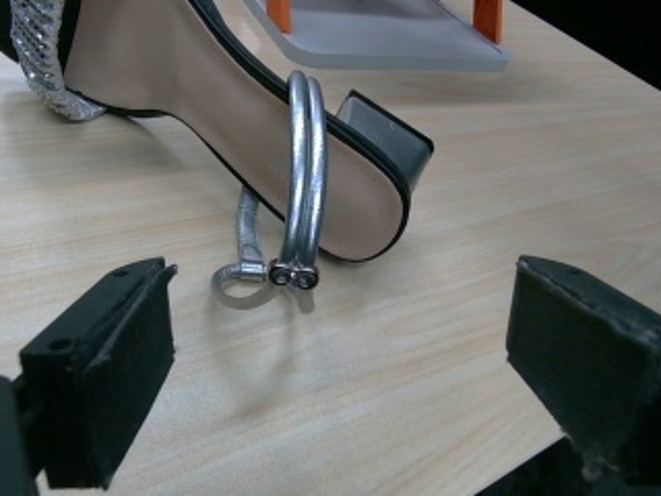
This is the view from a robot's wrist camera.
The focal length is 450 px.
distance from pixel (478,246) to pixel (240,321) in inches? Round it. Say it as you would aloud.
Six inches

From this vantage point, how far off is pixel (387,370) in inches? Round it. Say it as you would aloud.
Seven inches

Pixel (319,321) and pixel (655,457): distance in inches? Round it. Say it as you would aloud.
Five inches

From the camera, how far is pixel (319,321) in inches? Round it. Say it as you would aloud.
Seven inches

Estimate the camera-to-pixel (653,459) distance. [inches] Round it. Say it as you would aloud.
Three inches

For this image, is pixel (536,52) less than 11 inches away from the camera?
Nope

